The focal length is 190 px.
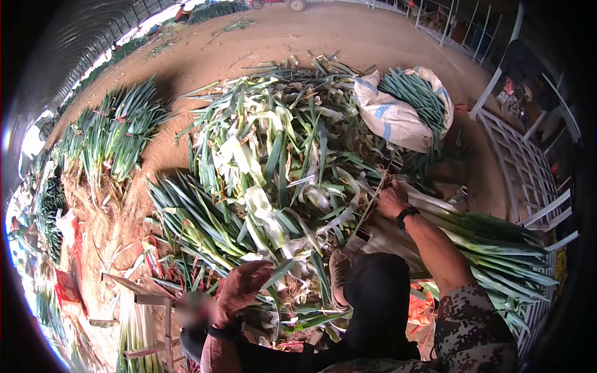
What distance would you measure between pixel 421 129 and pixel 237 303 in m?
1.054

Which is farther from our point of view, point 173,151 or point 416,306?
point 173,151

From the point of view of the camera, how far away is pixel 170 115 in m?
1.300

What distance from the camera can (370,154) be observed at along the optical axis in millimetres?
965

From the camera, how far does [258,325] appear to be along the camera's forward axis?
631mm

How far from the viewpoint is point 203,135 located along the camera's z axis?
1070 mm

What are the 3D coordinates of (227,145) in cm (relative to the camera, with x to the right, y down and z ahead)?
(-30.1, -17.7, 80.0)

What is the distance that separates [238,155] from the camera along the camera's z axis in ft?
2.501

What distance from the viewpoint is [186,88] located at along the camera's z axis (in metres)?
1.511

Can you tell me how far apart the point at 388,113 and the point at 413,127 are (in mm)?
147

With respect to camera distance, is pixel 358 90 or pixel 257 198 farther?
pixel 358 90

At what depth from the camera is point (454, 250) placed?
243 mm

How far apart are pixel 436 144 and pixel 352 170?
559 millimetres

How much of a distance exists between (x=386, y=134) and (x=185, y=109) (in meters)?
1.489

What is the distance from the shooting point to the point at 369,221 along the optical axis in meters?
0.542

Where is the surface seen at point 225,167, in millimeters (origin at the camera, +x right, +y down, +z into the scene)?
(-326, -82, 841)

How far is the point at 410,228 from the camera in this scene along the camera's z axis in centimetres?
36.9

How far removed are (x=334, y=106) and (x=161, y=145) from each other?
1263mm

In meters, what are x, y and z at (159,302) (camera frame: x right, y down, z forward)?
(-0.555, 0.477, 0.513)

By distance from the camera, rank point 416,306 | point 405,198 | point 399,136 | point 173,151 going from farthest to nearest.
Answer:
point 173,151
point 399,136
point 416,306
point 405,198

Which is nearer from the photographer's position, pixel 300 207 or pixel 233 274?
pixel 233 274

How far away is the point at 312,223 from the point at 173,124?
4.327 ft

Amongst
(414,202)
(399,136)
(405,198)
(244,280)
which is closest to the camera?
(244,280)
